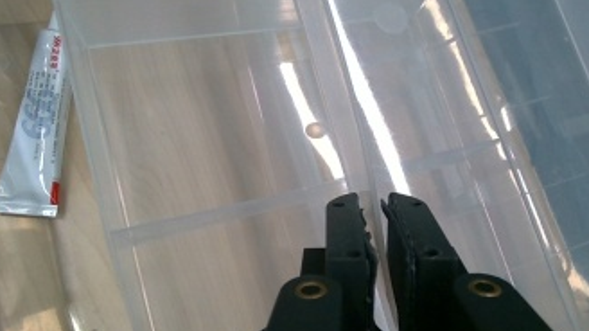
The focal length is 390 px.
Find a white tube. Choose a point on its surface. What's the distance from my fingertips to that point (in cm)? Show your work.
Where the fingertips would meet: pixel (371, 220), depth ≈ 11.2 cm
White tube: pixel (27, 195), depth ≈ 23.8 cm
Forward = object depth - fingertip depth = 23.8 - 11.2 = 12.6 cm
Right of the fingertips ≈ -20.1 cm
Down from the fingertips ≈ -0.8 cm
Total distance = sqrt(forward^2 + right^2 + down^2) = sqrt(12.6^2 + (-20.1)^2 + (-0.8)^2) = 23.7 cm
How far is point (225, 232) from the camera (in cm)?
27.1
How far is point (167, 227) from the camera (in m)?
0.263
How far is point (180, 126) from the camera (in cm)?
27.9
